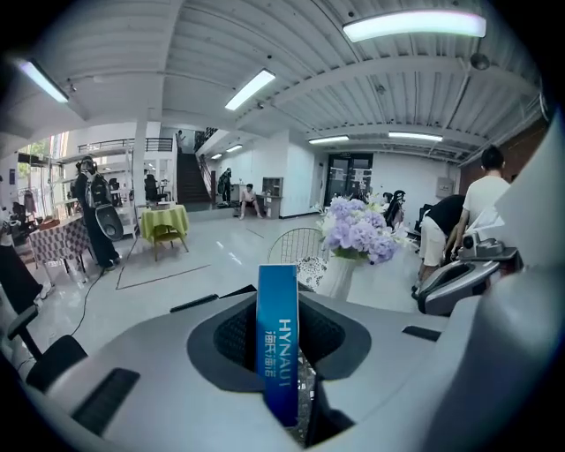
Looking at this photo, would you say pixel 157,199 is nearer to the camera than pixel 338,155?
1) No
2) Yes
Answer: 2
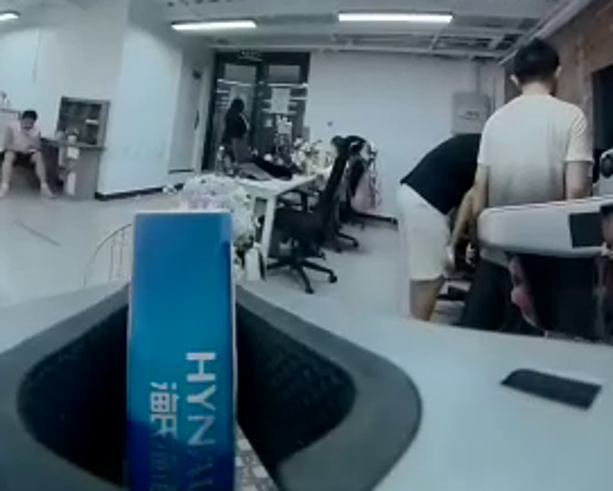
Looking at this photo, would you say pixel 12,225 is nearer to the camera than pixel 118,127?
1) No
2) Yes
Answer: 2
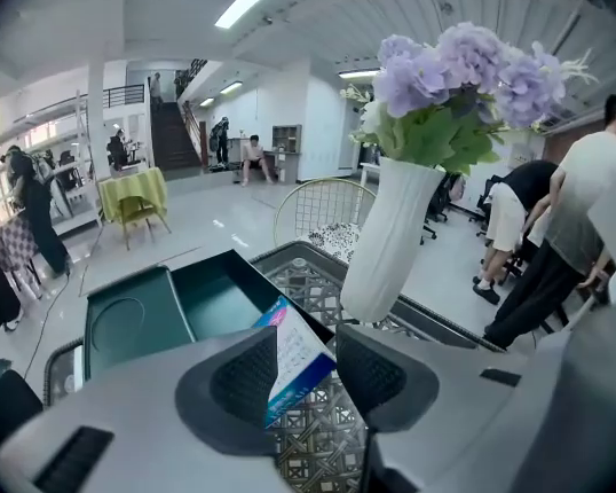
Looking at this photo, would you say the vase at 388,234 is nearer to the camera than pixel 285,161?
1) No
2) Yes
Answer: 2
